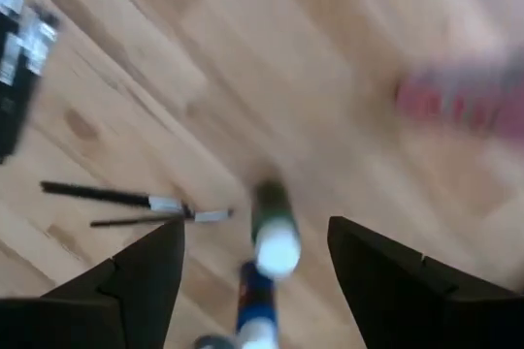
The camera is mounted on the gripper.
**Hey, how wide's the white cap at (278, 247) in mm? A rough figure will do.**
28

**Please tell me the depth of the white cap at (278, 247) as seen from the camera. Give it in mm. A rough figure will do.**
192

